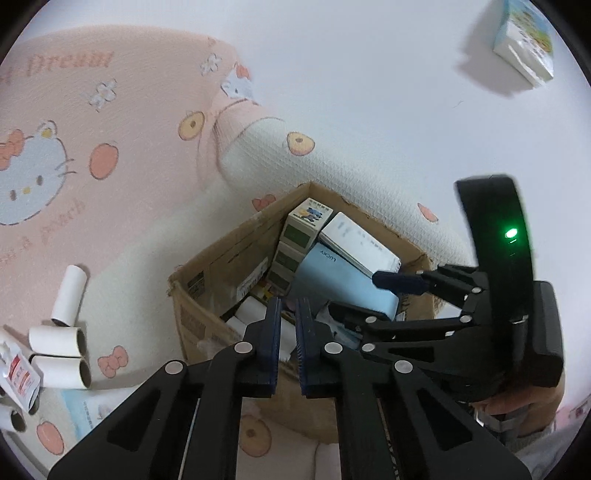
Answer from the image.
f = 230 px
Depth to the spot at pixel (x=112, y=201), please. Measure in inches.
12.8 in

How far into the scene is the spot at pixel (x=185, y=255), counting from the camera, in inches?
15.7 in

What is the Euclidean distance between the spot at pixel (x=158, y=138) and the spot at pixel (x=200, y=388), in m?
0.475 m

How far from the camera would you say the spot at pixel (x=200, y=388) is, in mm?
61 mm

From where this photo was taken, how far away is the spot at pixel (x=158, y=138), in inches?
14.5 in

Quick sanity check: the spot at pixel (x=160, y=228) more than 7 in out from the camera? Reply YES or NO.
YES

